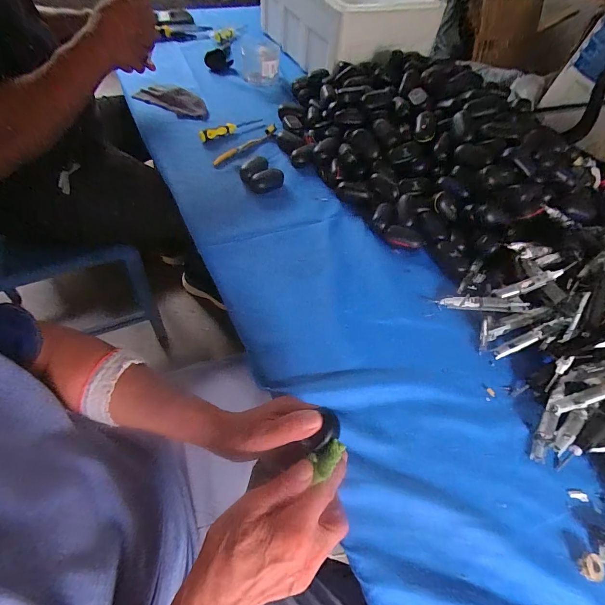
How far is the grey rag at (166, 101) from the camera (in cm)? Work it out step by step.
Edge pixels: (140, 89), (208, 117)
Real size parallel to the image plane ≈ 17.7 cm
Size in pixels = sqrt((208 - 140)^2 + (117 - 89)^2) = 74 px
Focal length ≈ 340 px
Distance from the camera = focal length * real size / size in pixels = 340 * 17.7 / 74 = 81.3 cm
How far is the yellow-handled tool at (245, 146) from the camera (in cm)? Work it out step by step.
Edge pixels: (213, 166), (276, 127)
Real size parallel to the image plane ≈ 15.4 cm
Size in pixels = sqrt((276 - 213)^2 + (166 - 127)^2) = 74 px
Distance from the camera = focal length * real size / size in pixels = 340 * 15.4 / 74 = 70.8 cm
